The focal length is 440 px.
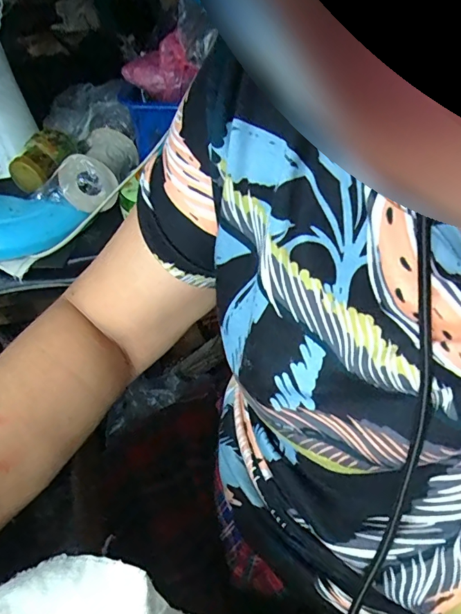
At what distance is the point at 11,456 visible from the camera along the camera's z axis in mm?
247

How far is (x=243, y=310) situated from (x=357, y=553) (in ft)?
0.483

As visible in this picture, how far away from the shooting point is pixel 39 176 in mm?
613

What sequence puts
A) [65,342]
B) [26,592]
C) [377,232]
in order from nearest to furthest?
[377,232]
[26,592]
[65,342]

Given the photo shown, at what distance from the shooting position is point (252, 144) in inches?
8.37

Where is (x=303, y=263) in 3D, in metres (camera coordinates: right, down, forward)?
(0.037, -0.022, 0.224)

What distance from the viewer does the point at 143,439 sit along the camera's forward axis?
0.545 m

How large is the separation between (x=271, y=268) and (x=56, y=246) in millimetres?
491

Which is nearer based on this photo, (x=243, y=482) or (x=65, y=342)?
(x=65, y=342)

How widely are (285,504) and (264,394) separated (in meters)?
0.100

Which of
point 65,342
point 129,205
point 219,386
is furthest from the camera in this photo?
point 129,205

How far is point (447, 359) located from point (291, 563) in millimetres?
218

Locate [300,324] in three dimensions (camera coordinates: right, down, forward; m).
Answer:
(0.038, 0.010, 0.236)

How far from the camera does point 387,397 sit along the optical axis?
0.215 metres

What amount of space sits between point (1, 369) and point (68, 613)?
0.143m

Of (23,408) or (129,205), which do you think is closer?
(23,408)

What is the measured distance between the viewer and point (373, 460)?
22.3cm

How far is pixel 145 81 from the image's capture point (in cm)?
67.9

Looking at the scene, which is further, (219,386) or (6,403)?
(219,386)

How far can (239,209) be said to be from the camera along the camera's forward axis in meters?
0.228

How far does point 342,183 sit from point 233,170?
0.178 feet

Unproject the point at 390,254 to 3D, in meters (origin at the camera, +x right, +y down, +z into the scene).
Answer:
(0.068, -0.022, 0.185)

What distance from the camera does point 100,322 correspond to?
0.307 m
